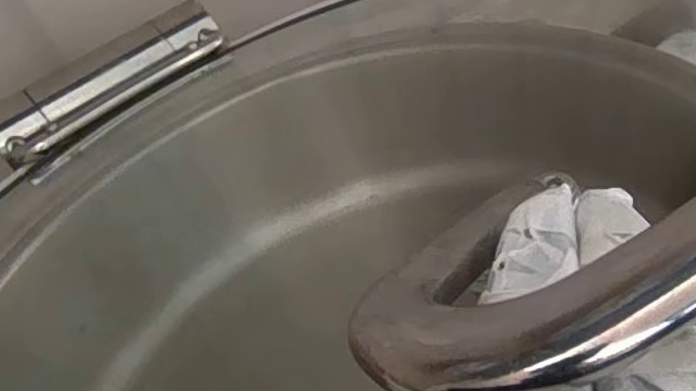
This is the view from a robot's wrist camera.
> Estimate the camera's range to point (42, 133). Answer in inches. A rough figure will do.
15 inches
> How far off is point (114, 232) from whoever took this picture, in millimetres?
371 millimetres
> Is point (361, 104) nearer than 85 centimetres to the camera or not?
Yes
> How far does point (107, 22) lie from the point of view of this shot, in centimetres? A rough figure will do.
45 centimetres
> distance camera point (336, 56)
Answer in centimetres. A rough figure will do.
38 centimetres
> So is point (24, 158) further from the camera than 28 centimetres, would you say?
Yes
